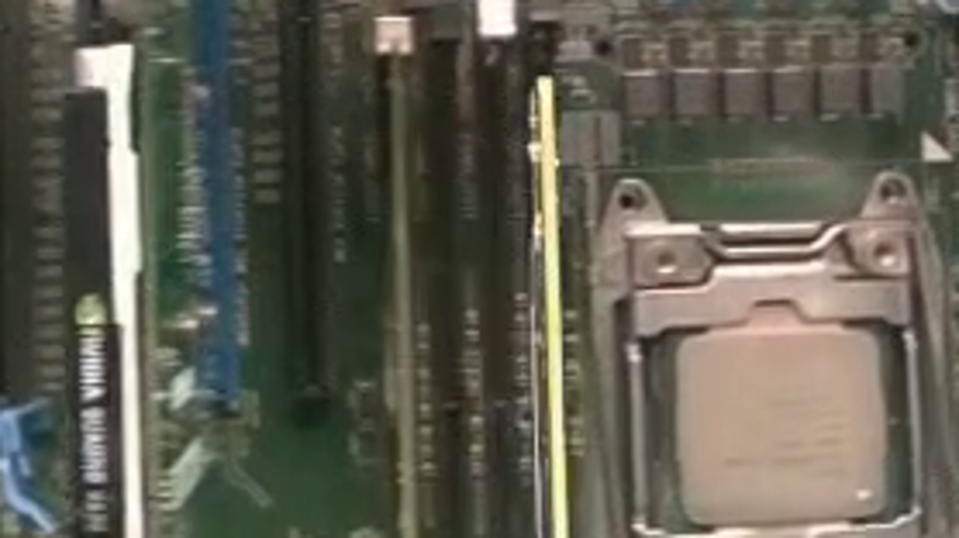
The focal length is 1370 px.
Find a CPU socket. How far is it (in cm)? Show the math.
Position in the image: (770, 419)
Endpoints: (595, 415), (950, 415)
Span in pixels = 950 − 595 = 355 px
Physical span ≈ 7.5 cm
Distance from the camera = focal length × physical span ÷ span in pixels = 1370 × 7.5 ÷ 355 = 28.9 cm
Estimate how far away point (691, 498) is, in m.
0.279
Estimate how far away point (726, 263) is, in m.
0.283
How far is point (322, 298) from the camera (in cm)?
28.0
